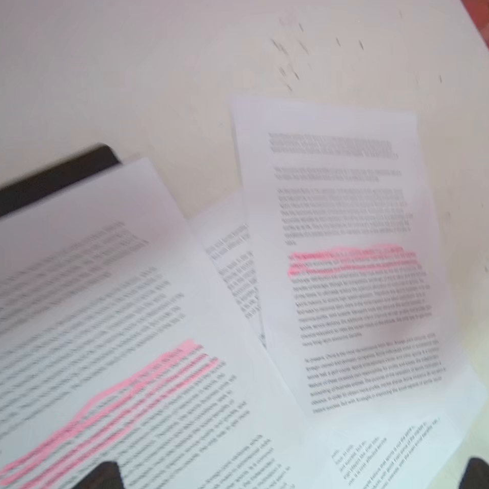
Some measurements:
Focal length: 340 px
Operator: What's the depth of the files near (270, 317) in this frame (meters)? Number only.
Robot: 0.281
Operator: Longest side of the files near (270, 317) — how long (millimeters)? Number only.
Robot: 293
